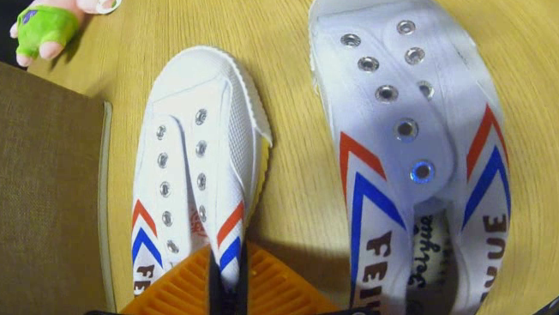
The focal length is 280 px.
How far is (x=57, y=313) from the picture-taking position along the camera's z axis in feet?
0.429

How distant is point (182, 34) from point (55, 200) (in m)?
0.202

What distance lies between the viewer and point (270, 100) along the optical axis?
17.6 cm

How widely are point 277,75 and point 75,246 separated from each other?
0.217 m

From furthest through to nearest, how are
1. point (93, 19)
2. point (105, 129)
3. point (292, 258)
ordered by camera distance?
1. point (93, 19)
2. point (105, 129)
3. point (292, 258)

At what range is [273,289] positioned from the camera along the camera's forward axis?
100 mm

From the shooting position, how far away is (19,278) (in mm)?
114

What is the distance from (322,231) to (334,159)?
0.045 meters

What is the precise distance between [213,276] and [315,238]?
0.060 m

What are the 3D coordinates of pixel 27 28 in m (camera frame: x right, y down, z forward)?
(-0.385, -0.225, 0.259)

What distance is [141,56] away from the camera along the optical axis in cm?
24.9

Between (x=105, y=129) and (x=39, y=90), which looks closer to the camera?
(x=39, y=90)

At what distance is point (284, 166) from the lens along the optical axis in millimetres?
162

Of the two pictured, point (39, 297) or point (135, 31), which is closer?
point (39, 297)

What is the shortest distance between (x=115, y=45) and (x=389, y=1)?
12.54 inches

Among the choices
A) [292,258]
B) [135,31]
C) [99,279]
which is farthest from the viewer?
[135,31]

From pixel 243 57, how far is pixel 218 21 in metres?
0.059

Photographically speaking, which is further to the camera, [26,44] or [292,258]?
[26,44]

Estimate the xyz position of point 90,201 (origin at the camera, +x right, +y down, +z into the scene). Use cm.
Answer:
(-15.7, 4.7, 19.8)

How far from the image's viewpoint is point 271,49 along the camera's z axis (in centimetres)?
18.3

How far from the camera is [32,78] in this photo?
152mm

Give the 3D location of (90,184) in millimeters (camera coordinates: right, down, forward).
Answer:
(-159, 30, 201)

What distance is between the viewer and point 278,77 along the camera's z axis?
0.581 feet
